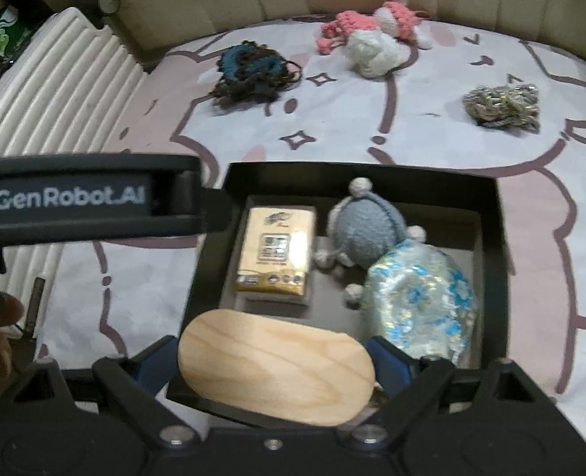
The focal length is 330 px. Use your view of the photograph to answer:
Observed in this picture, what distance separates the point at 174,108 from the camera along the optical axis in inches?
15.83

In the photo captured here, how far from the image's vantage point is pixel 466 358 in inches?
7.76

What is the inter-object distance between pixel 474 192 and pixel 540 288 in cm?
10.3

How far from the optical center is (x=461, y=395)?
0.078 m

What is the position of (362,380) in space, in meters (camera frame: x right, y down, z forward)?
(0.027, 0.053, 0.113)

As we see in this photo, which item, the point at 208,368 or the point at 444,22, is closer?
the point at 208,368

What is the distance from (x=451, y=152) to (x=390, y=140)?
2.39 inches

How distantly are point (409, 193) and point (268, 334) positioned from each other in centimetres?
15.9

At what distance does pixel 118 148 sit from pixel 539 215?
51.2 cm

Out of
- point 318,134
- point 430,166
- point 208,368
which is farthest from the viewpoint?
point 318,134

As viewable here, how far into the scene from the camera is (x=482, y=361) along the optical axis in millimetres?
181

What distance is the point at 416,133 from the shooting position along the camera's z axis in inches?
11.70

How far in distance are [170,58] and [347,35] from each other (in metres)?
0.297

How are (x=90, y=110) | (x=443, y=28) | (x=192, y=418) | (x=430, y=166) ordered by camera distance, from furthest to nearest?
(x=90, y=110)
(x=443, y=28)
(x=430, y=166)
(x=192, y=418)

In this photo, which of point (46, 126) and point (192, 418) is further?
point (46, 126)

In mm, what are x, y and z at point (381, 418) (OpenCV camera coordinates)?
(19, 37, 60)

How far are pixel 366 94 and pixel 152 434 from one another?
359 mm

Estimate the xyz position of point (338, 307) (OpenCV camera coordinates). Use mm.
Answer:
(35, 52, 243)

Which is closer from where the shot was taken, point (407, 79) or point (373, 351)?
point (373, 351)

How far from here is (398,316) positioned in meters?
0.195

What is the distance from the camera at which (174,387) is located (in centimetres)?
18.1

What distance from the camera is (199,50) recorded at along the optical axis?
438 mm

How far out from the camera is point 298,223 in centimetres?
25.1
